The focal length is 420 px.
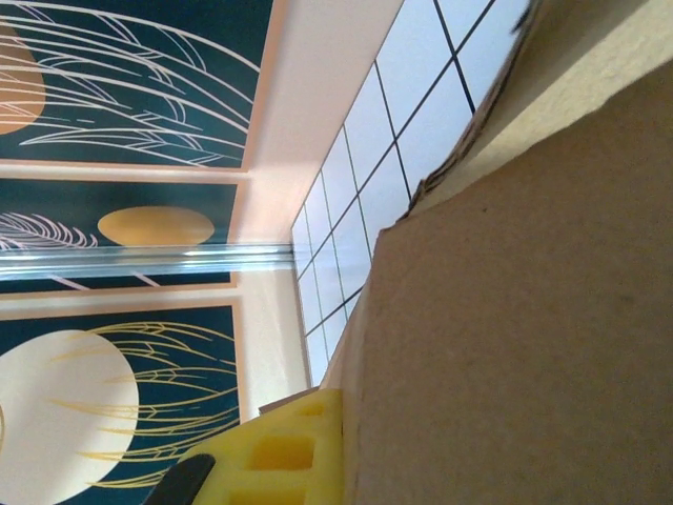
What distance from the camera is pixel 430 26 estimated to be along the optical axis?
32.4cm

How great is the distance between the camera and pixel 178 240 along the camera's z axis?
745mm

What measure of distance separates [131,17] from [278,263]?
54.7 centimetres

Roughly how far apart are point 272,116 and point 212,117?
6.7cm

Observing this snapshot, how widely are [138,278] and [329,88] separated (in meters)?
0.52

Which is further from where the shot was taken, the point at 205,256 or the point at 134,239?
the point at 205,256

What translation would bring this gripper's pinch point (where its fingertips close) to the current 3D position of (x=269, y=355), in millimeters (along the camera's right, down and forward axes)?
(-127, 150, 686)

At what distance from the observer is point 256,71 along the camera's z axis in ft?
1.35

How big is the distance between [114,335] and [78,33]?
515 mm

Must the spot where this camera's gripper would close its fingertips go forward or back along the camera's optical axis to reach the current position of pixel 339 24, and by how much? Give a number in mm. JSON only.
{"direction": "forward", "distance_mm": 282}

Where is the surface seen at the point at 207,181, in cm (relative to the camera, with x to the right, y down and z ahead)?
(-18.0, -10.6, 58.2)

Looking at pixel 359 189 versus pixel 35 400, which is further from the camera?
pixel 35 400

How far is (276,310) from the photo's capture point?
2.670 ft

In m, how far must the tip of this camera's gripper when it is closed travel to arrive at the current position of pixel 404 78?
0.34

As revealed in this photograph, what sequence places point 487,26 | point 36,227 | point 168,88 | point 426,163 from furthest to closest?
point 36,227, point 168,88, point 426,163, point 487,26

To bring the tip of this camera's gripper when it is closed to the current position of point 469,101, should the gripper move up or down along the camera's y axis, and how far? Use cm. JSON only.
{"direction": "up", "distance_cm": 14.2}

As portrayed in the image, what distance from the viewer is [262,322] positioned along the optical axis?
79.8 cm

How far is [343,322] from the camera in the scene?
0.53 m

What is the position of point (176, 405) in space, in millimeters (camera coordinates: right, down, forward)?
(-271, 252, 700)

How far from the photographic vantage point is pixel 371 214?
1.444 feet

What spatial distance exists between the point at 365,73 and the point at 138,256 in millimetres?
528

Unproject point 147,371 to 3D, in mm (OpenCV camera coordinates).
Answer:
(-322, 196, 706)

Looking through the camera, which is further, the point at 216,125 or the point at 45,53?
the point at 216,125

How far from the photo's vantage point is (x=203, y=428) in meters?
0.70

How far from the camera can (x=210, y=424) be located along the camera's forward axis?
0.71 metres

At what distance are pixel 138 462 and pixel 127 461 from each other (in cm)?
1.6

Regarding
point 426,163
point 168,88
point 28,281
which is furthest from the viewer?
point 28,281
